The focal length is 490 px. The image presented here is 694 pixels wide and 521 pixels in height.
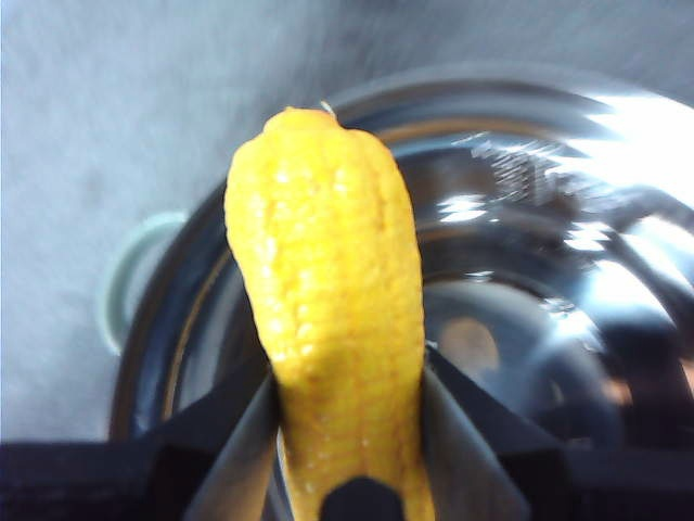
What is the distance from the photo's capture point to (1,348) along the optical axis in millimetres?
385

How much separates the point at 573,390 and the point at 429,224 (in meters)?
0.105

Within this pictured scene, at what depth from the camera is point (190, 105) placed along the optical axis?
0.385m

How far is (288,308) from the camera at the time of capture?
0.323ft

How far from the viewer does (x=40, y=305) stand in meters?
0.383

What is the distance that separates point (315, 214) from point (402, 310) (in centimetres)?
2.8

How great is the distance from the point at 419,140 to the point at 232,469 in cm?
15.4

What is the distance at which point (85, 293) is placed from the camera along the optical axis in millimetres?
372

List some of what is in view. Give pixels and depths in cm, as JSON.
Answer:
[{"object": "corn", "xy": [331, 314], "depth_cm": 9.8}]

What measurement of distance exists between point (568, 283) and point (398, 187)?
0.516 feet

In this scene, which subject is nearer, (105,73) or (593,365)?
(593,365)

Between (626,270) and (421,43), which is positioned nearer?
(626,270)

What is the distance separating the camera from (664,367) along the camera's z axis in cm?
20.3

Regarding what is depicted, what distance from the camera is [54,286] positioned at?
15.10 inches

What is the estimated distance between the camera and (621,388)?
0.729ft

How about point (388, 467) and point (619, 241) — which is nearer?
point (388, 467)

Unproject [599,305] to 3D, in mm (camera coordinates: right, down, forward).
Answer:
(111, 21, 224)

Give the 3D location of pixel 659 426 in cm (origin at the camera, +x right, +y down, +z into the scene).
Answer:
(12.7, 7.0, 20.5)
